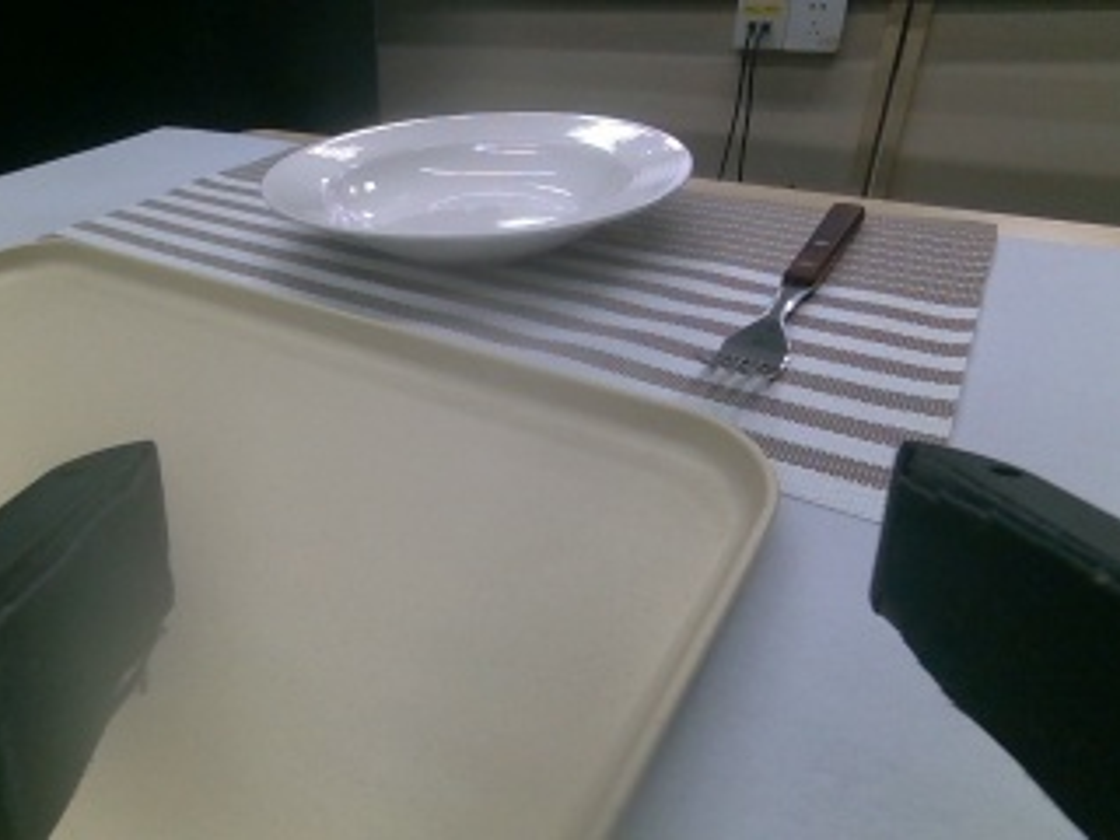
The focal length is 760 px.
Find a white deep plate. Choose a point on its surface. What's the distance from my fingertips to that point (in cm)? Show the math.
Where the fingertips would meet: at (510, 463), depth ≈ 11.2 cm
White deep plate: at (474, 187), depth ≈ 43.6 cm
Ahead = object depth - fingertip depth = 43.6 - 11.2 = 32.4 cm
Right of the fingertips ≈ 0.5 cm
Down from the fingertips ≈ -13.9 cm
Straight-line distance = √(ahead² + right² + down²) = √(32.4² + 0.5² + (-13.9)²) = 35.3 cm
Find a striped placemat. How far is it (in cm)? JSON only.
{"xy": [617, 306], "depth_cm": 31.3}
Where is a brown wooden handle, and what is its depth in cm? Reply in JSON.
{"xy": [824, 246], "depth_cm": 32.9}
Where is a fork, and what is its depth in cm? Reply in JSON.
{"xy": [754, 355], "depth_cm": 27.0}
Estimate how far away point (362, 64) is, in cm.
138.3
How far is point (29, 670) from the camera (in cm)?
6.2
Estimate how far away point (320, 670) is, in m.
0.165
